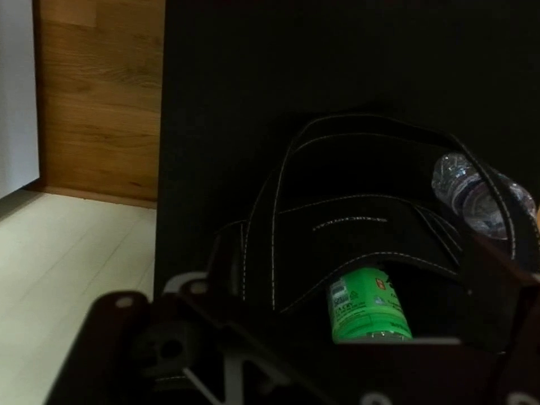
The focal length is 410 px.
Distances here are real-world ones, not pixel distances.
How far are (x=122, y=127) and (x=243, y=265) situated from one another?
782mm

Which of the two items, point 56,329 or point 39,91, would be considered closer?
point 56,329

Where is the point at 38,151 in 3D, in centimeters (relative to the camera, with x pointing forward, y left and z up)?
(100.7, 56.4, 12.6)

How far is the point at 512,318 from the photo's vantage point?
127 millimetres

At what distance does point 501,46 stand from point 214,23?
357 mm

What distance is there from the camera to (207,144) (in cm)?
57.1

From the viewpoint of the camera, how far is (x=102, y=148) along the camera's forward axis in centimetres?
105.0

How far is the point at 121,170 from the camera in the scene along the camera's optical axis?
42.12 inches

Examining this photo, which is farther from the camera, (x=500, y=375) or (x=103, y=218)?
(x=103, y=218)

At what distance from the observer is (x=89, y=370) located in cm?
8.4

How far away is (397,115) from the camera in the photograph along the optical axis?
55.0cm

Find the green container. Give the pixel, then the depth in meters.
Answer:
(365, 304), 0.357 meters

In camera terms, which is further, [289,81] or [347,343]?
[289,81]

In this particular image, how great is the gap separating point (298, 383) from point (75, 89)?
1.08m

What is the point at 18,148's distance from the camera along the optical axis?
926mm

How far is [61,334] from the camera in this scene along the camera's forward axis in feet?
2.06

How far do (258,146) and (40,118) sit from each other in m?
0.73

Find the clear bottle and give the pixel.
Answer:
(477,211)

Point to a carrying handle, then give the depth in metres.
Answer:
(374, 124), 0.524 metres

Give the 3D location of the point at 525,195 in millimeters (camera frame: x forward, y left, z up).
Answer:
(420, -260, 7)
